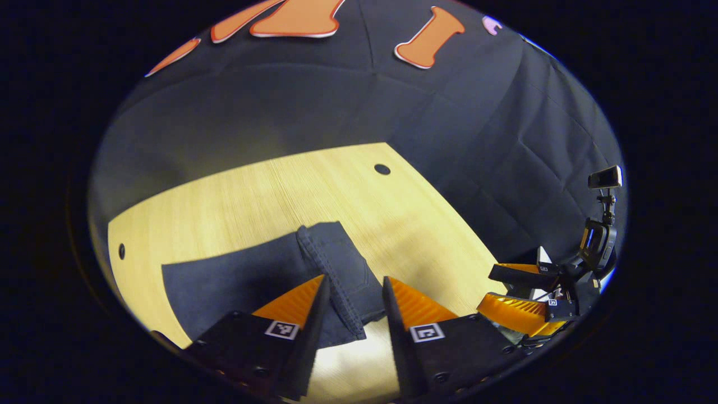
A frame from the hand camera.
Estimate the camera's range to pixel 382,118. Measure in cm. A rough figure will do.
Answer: around 57 cm
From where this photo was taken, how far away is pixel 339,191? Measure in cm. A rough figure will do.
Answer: around 48 cm
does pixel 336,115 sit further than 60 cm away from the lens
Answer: nope
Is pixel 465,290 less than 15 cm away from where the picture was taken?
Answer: nope
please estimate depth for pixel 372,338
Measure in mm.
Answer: around 264 mm
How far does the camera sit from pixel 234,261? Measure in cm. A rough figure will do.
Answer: around 26 cm
